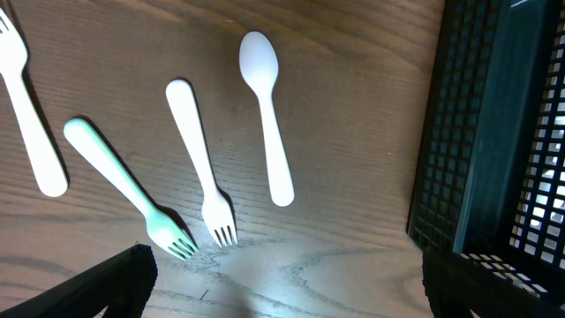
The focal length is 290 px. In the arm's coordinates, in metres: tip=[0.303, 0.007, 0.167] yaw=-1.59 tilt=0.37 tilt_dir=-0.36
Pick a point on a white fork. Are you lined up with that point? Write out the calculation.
White fork: pixel (216, 208)
Where the gripper would land: (259, 174)
Error right in the picture ≈ -0.040 m
Error up in the picture ≈ -0.031 m
Picture right, in the arm's axes = (cos(yaw), sin(yaw)) = (cos(-1.59), sin(-1.59)) = (-0.019, -1.000)
Picture up, in the arm's axes = (-sin(yaw), cos(yaw)) = (1.000, -0.019)
Move = error right × picture right + error up × picture up = -0.040 × (-0.019, -1.000) + (-0.031) × (1.000, -0.019) = (-0.030, 0.041) m
Target = tip + move = (0.303, 0.007) + (-0.030, 0.041) = (0.273, 0.048) m
Length of the move = √((-0.030)² + 0.041²) = 0.051 m
Lined up (within 0.02 m)? 0.051 ≥ 0.02, so no
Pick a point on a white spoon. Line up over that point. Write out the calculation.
White spoon: pixel (258, 56)
Where the gripper would land: (259, 174)
Error right in the picture ≈ -0.002 m
Error up in the picture ≈ 0.107 m
Picture right, in the arm's axes = (cos(yaw), sin(yaw)) = (cos(-1.59), sin(-1.59)) = (-0.019, -1.000)
Picture up, in the arm's axes = (-sin(yaw), cos(yaw)) = (1.000, -0.019)
Move = error right × picture right + error up × picture up = -0.002 × (-0.019, -1.000) + 0.107 × (1.000, -0.019) = (0.107, 0.000) m
Target = tip + move = (0.303, 0.007) + (0.107, 0.000) = (0.410, 0.007) m
Length of the move = √(0.107² + 0.000²) = 0.107 m
Lined up already (within 0.02 m)? 0.107 ≥ 0.02, so no
